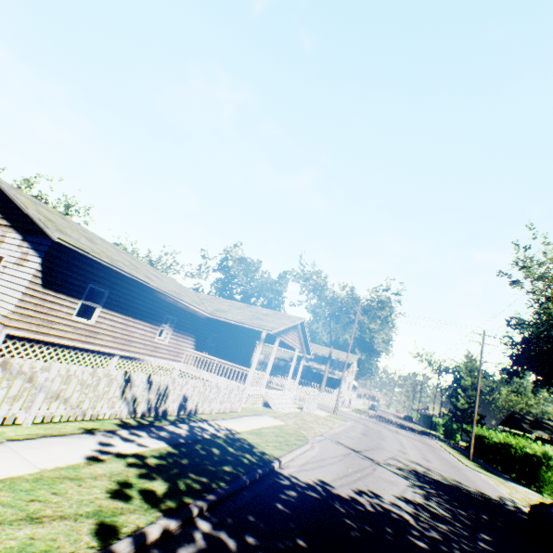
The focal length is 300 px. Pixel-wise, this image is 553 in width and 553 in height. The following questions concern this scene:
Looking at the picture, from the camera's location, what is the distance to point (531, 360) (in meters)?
64.4

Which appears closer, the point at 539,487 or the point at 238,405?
the point at 238,405

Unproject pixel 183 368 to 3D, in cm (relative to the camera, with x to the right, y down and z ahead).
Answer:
(-592, 592, 1887)

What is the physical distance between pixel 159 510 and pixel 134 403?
475cm

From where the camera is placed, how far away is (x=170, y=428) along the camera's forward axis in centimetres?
851

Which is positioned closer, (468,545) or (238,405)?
(468,545)

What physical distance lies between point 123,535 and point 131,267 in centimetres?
1284

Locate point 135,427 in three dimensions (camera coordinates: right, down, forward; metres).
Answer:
(-3.65, 3.94, 7.70)

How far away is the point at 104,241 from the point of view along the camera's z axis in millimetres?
17381

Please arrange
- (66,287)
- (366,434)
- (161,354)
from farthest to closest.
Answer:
(366,434) → (161,354) → (66,287)

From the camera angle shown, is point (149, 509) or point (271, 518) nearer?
point (149, 509)

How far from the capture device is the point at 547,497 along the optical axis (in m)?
18.2

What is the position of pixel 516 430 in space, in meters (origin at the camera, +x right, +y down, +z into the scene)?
(36.54, 23.65, 44.02)

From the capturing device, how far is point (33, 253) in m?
11.4

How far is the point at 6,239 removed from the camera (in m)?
12.3

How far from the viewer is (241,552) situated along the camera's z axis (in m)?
4.20

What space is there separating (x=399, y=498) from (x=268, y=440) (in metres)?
4.49

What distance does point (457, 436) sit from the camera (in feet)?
150

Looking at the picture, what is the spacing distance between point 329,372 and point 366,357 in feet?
65.1

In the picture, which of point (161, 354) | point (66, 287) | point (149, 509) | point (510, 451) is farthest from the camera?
point (510, 451)

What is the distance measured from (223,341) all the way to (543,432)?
41.6m

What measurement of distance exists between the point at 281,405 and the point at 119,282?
12.5 m

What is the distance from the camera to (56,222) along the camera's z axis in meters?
12.7
